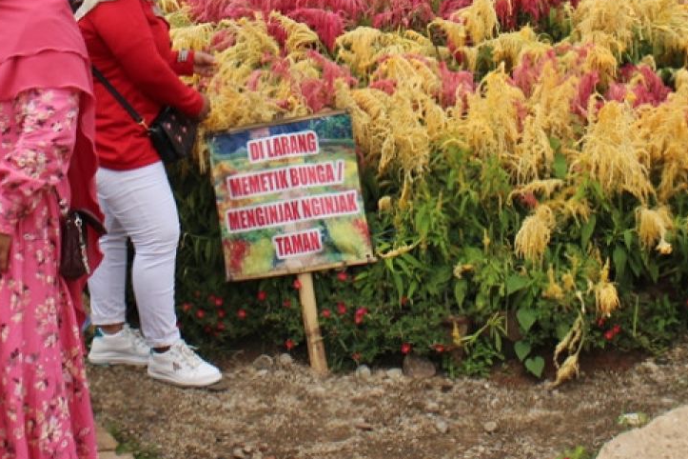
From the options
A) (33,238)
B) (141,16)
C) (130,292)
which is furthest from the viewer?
(130,292)

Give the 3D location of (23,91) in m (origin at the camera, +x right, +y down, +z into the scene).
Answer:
(-0.81, -0.35, 3.30)

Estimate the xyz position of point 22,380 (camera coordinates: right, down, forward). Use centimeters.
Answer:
(-82, 38, 336)

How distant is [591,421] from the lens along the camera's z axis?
462 cm

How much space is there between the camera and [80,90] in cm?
337

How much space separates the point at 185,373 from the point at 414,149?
122 cm

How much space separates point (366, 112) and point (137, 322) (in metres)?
1.28

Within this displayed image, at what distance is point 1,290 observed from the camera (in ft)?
10.9

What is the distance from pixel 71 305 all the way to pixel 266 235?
160 centimetres

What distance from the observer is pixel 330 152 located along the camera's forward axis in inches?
200

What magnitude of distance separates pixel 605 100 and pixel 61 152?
2.92m

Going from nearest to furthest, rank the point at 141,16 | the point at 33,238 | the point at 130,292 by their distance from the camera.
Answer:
the point at 33,238 → the point at 141,16 → the point at 130,292

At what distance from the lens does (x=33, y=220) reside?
3.39m

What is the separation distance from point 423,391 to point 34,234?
1.96 meters

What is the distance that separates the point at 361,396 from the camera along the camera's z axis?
488cm

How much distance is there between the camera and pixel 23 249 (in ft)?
11.1

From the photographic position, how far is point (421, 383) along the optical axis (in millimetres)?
4968

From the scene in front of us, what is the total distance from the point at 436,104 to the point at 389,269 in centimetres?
71

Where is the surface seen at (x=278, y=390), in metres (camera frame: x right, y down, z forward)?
(-0.24, 0.60, 4.91)

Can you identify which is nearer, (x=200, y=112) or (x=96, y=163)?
(x=96, y=163)

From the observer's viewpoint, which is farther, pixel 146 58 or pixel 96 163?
pixel 146 58

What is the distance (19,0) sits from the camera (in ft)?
11.1
